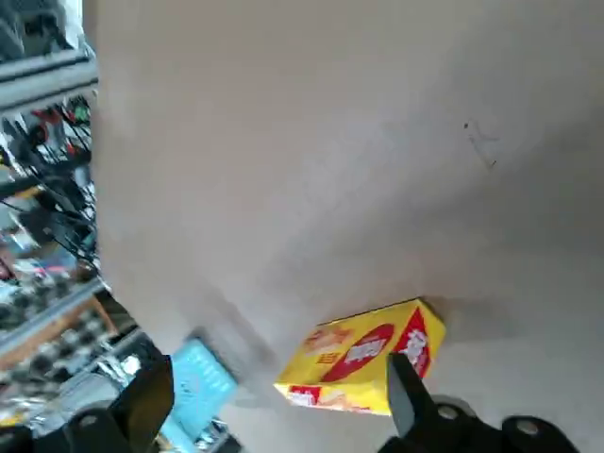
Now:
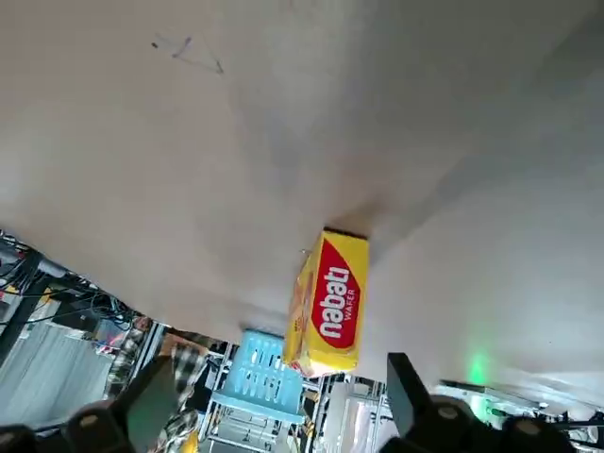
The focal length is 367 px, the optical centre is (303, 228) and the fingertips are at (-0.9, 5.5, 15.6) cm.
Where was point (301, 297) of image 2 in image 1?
[345, 339]
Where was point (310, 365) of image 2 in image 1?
[356, 398]
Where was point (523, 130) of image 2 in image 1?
out of view
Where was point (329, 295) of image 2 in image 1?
[407, 350]
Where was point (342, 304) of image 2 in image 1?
[414, 361]
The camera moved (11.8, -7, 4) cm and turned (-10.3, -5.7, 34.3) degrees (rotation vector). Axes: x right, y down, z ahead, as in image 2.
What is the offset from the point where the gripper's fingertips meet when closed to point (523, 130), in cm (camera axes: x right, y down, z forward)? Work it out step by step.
Match in image 1: out of view, so can't triangulate
Estimated depth ≈ 14.5 cm
Right of the camera = (x − centre x) × depth / focal length = (523 − 303) × 14.5 / 367 = 8.7 cm
Down from the camera = (y − centre y) × depth / focal length = (130 − 228) × 14.5 / 367 = -3.9 cm
Offset = (right, down, depth) − fingertips = (8.7, -3.9, 14.5) − (-0.9, 5.5, 15.6) = (9.6, -9.4, -1.1) cm
If I closed now, would that point be between the fingertips? no
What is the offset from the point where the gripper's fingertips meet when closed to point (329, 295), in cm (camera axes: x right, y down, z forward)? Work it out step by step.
Match in image 1: (407, 350)
Lens distortion: small
Without the rotation = (407, 350) rotated by (10.3, 5.7, -34.3) degrees = (475, 197)
Parallax in x = 475 − 329 = 146 px
Pixels from centre = 475 − 303 = 172 px
Depth = (focal length × move right − pixels from centre × move ahead) / parallax = (367 × 11.8 − 172 × 4) / 146 = (4330.6 − 688) / 146 = 3642.6 / 146 = 24.9 cm
Right of the camera = (x − centre x) × depth / focal length = (329 − 303) × 24.9 / 367 = 1.8 cm
Down from the camera = (y − centre y) × depth / focal length = (295 − 228) × 24.9 / 367 = 4.5 cm
Offset = (right, down, depth) − fingertips = (1.8, 4.5, 24.9) − (-0.9, 5.5, 15.6) = (2.7, -1.0, 9.3) cm
If I closed now, would that point be between the fingertips? no
